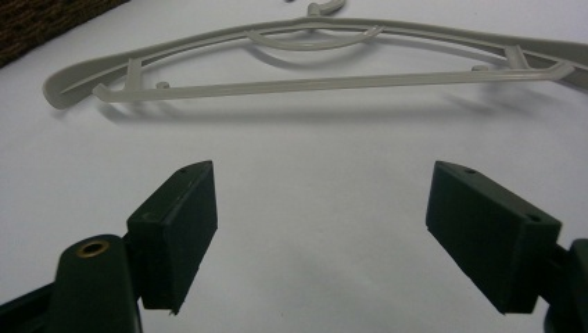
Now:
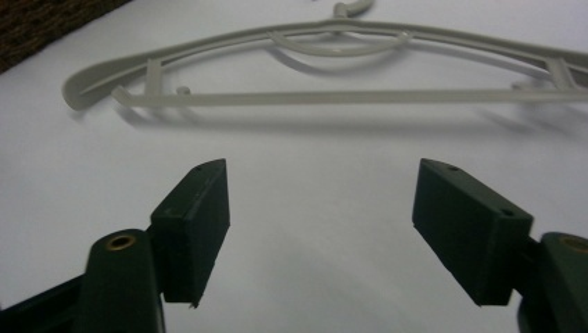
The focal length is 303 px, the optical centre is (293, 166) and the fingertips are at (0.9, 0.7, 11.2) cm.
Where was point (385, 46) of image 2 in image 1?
[356, 39]
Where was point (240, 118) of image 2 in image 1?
[220, 111]
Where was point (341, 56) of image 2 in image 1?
[316, 49]
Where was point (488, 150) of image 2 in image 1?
[454, 130]
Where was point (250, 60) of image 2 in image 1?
[228, 58]
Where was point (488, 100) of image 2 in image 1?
[455, 81]
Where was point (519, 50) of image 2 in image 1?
[479, 39]
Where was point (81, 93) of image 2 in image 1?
[62, 92]
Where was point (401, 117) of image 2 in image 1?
[373, 104]
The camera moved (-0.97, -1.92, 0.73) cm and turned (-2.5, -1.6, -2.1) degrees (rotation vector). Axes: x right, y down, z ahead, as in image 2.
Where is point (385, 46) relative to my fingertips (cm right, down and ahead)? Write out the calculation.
Match in image 1: (356, 39)
Lens distortion: small
Corrected for the turn = (356, 39) rotated by (2.5, 1.6, 2.1) degrees = (371, 25)
Parallax in y = 25 - 46 = -21 px
Pixels from centre = 25 - 166 = -141 px
Depth = (focal length * move down - pixels from centre * move ahead) / parallax = (303 * (-1.92) - (-141) * 0.73) / (-21) = (-581.76 - (-102.93)) / (-21) = -478.83 / (-21) = 22.8 cm
Right of the camera = (x - centre x) * depth / focal length = (385 - 293) * 22.8 / 303 = 6.9 cm
Down from the camera = (y - centre y) * depth / focal length = (46 - 166) * 22.8 / 303 = -9.0 cm
Offset = (right, down, depth) - fingertips = (6.9, -9.0, 22.8) - (0.9, 0.7, 11.2) = (6.0, -9.7, 11.6) cm
Is that point where the fingertips would close? no
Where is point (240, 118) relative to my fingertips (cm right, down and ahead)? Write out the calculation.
Match in image 1: (220, 111)
Lens distortion: small
Corrected for the turn = (220, 111) rotated by (2.5, 1.6, 2.1) degrees = (231, 95)
Parallax in y = 95 - 118 = -23 px
Pixels from centre = 95 - 166 = -71 px
Depth = (focal length * move down - pixels from centre * move ahead) / parallax = (303 * (-1.92) - (-71) * 0.73) / (-23) = (-581.76 - (-51.83)) / (-23) = -529.93 / (-23) = 23.0 cm
Right of the camera = (x - centre x) * depth / focal length = (240 - 293) * 23.0 / 303 = -4.0 cm
Down from the camera = (y - centre y) * depth / focal length = (118 - 166) * 23.0 / 303 = -3.6 cm
Offset = (right, down, depth) - fingertips = (-4.0, -3.6, 23.0) - (0.9, 0.7, 11.2) = (-4.9, -4.3, 11.8) cm
Is that point where the fingertips would close? no
